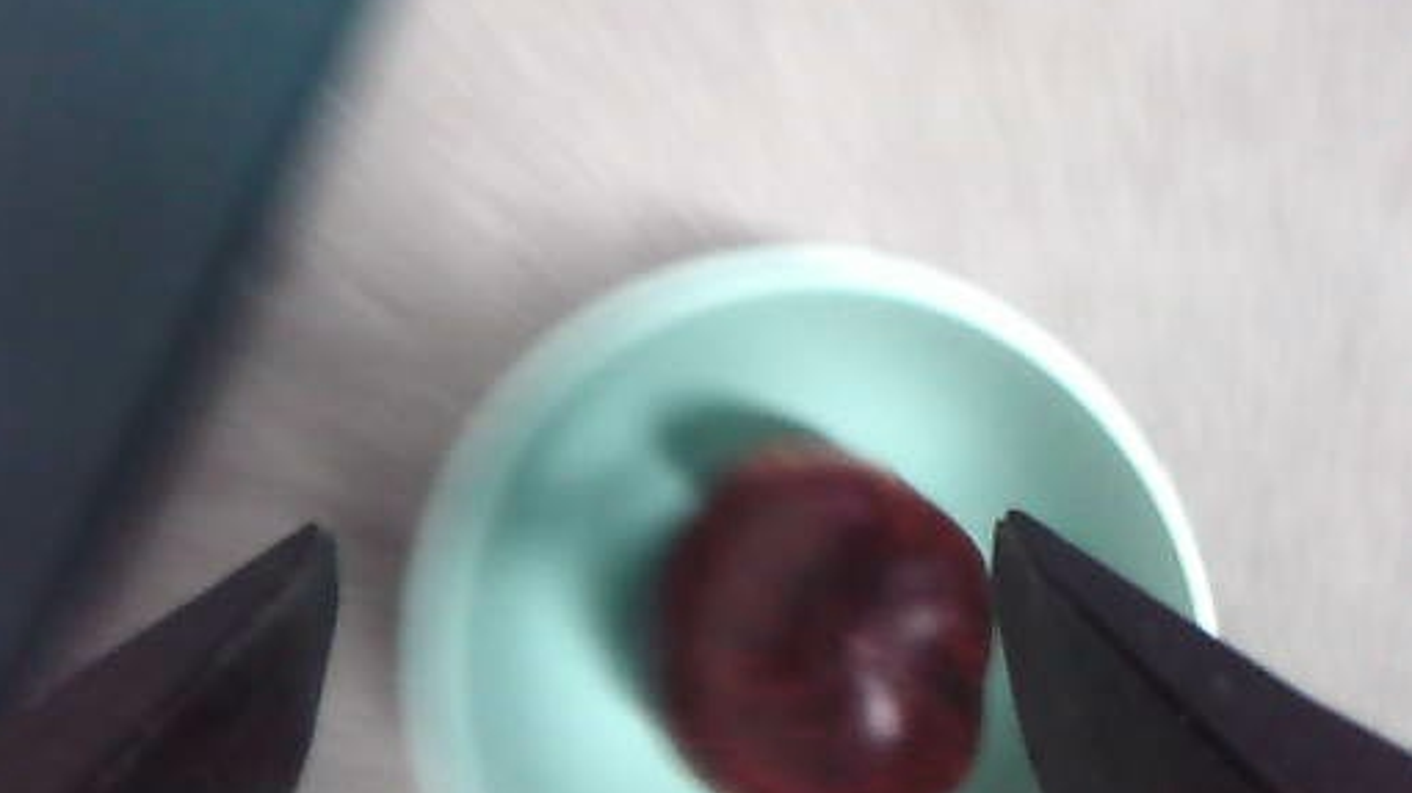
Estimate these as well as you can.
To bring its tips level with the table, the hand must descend 12.8 centimeters.
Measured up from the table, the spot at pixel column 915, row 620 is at 6.0 centimeters.
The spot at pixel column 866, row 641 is 6.3 centimeters above the table.
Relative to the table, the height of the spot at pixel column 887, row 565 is 6.0 centimeters.
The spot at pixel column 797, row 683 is 6.2 centimeters above the table.
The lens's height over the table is 25.5 centimeters.
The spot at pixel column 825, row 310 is 4.2 centimeters above the table.
